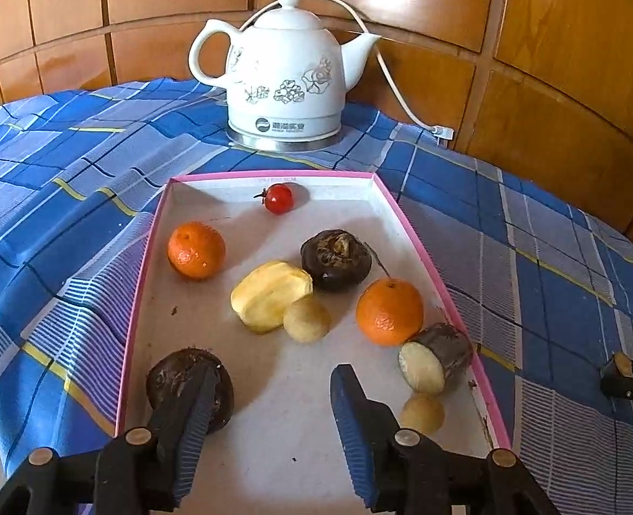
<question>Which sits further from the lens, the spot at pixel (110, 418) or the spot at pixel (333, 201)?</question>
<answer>spot at pixel (333, 201)</answer>
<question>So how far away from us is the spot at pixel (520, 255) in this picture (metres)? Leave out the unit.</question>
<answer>0.313</answer>
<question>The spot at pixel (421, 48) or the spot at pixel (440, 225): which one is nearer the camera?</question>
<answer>spot at pixel (440, 225)</answer>
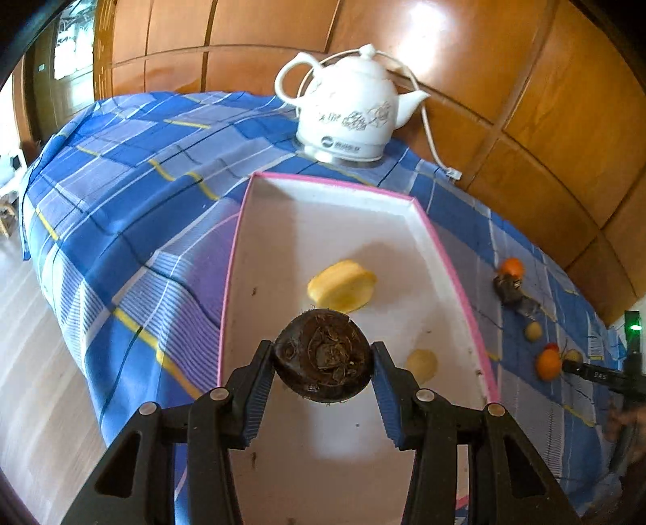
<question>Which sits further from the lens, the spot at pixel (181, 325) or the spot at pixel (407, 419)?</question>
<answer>spot at pixel (181, 325)</answer>
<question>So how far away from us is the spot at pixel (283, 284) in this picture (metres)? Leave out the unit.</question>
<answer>0.191</answer>
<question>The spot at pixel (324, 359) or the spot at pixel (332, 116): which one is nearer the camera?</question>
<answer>spot at pixel (324, 359)</answer>
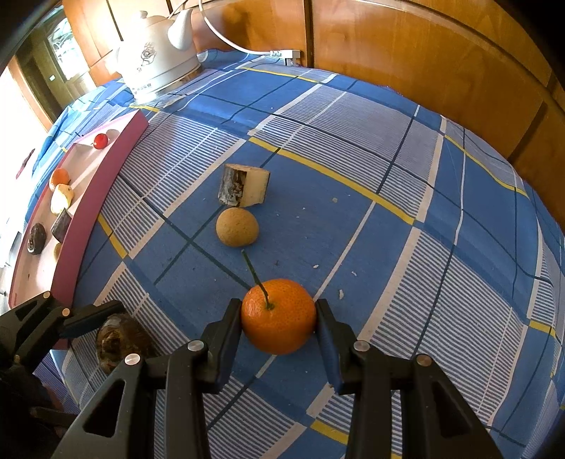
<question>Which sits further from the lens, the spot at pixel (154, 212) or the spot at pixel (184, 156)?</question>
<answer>spot at pixel (184, 156)</answer>
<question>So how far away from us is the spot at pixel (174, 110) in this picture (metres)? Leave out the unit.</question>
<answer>0.231</answer>
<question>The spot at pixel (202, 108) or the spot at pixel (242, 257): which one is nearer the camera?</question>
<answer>spot at pixel (242, 257)</answer>
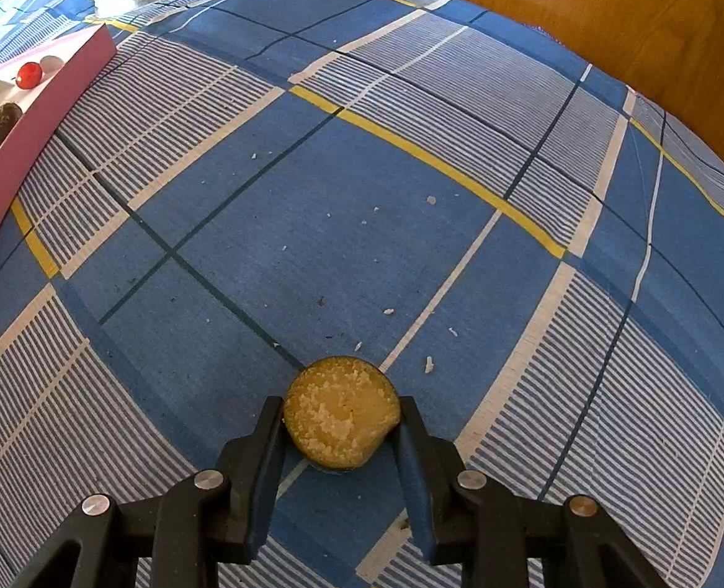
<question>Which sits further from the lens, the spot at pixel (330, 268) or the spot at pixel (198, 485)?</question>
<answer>spot at pixel (330, 268)</answer>
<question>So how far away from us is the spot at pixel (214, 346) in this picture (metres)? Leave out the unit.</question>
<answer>0.130</answer>
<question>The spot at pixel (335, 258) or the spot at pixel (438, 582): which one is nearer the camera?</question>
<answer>spot at pixel (438, 582)</answer>
